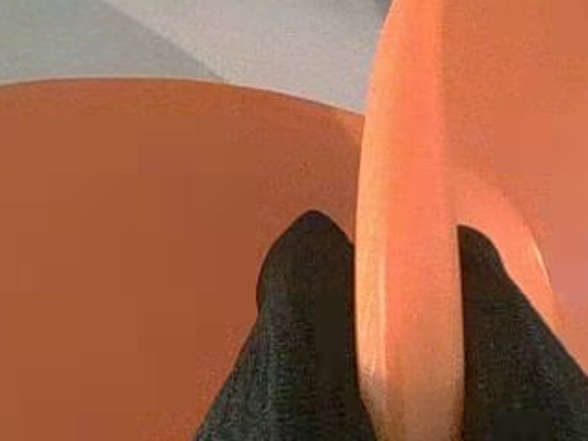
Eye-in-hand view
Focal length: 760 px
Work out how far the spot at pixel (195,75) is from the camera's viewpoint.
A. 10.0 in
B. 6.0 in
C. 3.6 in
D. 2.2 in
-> A. 10.0 in
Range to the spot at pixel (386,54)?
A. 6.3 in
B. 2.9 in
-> B. 2.9 in
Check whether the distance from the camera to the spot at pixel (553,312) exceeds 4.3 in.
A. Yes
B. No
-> A. Yes
